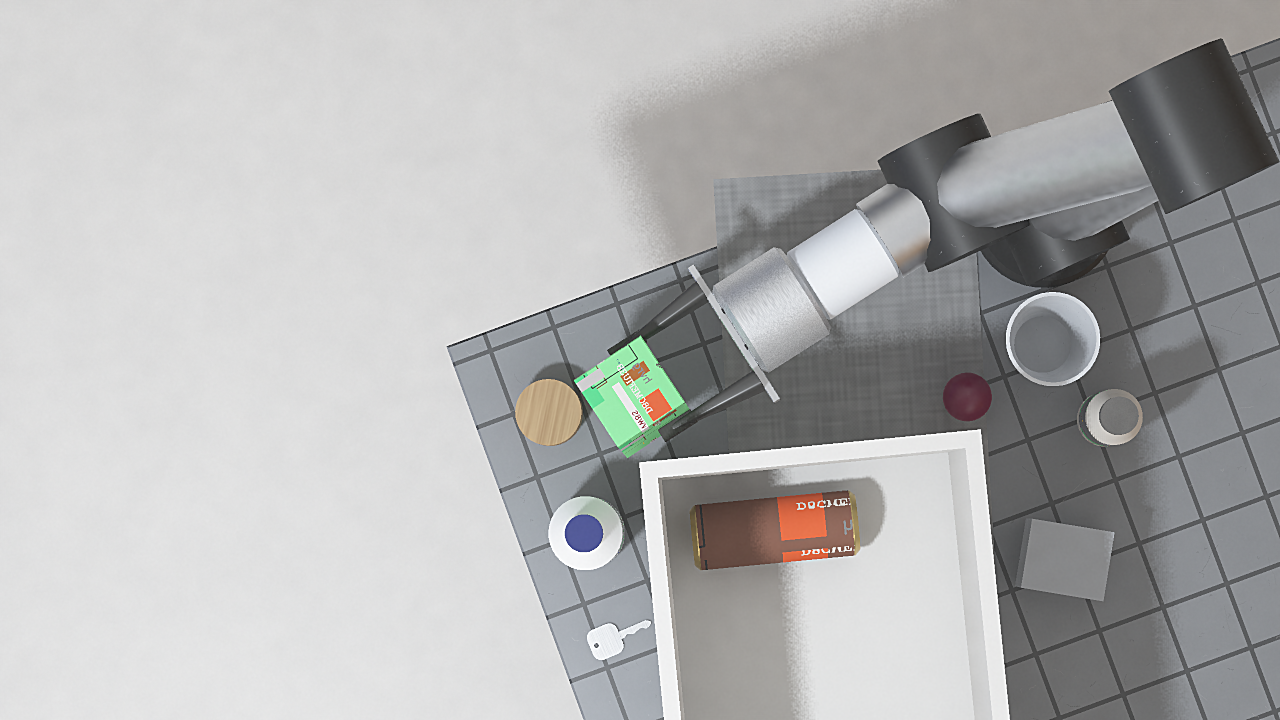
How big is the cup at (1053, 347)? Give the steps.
Actual size ~ 7.7 cm
Edges: (1053, 292), (1053, 385)
Size in pixels = 385 - 292 = 93 px
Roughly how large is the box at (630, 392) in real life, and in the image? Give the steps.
Actual size ~ 7.6 cm
Edges: (607, 358), (659, 436)
Size in pixels = sqrt((659 - 607)**2 + (436 - 358)**2) = 94 px
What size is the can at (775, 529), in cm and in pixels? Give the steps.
Actual size ~ 13.3 cm
Edges: (692, 538), (857, 522)
Size in pixels = sqrt((857 - 692)**2 + (538 - 522)**2) = 166 px
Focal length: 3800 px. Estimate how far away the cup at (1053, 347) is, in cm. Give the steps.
Depth = focal length * actual size / size in pixels = 3800 * 7.7 / 93 = 314.6 cm
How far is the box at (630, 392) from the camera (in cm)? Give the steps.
Depth = focal length * actual size / size in pixels = 3800 * 7.6 / 94 = 307.2 cm
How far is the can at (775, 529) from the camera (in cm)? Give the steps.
Depth = focal length * actual size / size in pixels = 3800 * 13.3 / 166 = 304.5 cm
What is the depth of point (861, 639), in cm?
308.9
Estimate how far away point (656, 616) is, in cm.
287.7
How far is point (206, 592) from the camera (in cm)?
370.7
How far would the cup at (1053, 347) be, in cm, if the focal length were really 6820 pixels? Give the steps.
Depth = focal length * actual size / size in pixels = 6820 * 7.7 / 93 = 564.7 cm
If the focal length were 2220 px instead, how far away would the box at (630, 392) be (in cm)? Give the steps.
Depth = focal length * actual size / size in pixels = 2220 * 7.6 / 94 = 179.5 cm
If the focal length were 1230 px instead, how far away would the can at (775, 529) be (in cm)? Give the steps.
Depth = focal length * actual size / size in pixels = 1230 * 13.3 / 166 = 98.5 cm
